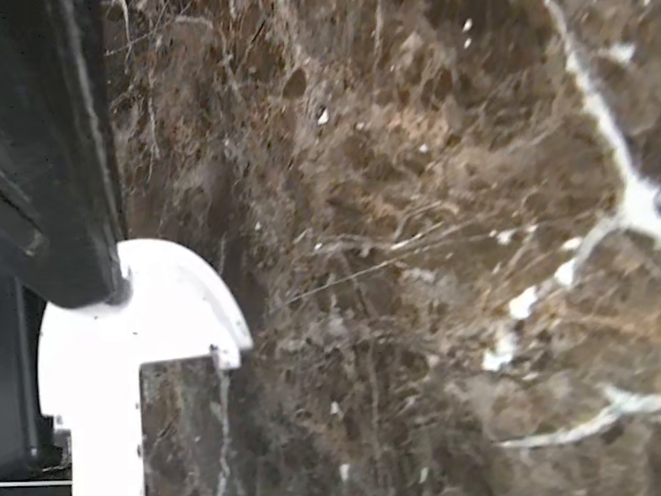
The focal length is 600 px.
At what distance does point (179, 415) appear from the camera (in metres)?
0.38

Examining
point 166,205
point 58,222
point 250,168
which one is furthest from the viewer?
point 166,205

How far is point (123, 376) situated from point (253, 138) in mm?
282

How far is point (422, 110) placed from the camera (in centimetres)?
32.4

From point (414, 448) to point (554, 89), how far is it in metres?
0.16

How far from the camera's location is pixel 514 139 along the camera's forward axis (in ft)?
0.98

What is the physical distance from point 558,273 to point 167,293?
204 mm

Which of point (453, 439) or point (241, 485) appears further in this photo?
point (241, 485)

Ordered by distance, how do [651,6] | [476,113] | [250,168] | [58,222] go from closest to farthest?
[58,222] → [651,6] → [476,113] → [250,168]

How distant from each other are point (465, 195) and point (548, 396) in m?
0.09

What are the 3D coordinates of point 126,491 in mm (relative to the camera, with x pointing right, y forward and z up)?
(-41, 114, -47)

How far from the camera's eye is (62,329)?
0.362 feet

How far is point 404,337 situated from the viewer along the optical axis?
1.025ft

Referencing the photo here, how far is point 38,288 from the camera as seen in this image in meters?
0.10

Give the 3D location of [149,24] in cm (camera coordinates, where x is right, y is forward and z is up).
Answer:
(-13.8, 45.3, 16.1)

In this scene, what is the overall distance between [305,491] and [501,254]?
0.486 ft

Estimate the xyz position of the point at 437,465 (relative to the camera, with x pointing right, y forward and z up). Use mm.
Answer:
(44, 295, -93)

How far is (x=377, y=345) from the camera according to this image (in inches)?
12.53

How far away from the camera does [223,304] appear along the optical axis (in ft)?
0.41

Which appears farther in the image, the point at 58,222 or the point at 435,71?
the point at 435,71

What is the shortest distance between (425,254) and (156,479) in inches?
8.85

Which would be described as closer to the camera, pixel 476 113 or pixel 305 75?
pixel 476 113

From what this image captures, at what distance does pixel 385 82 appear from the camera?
33.8 centimetres
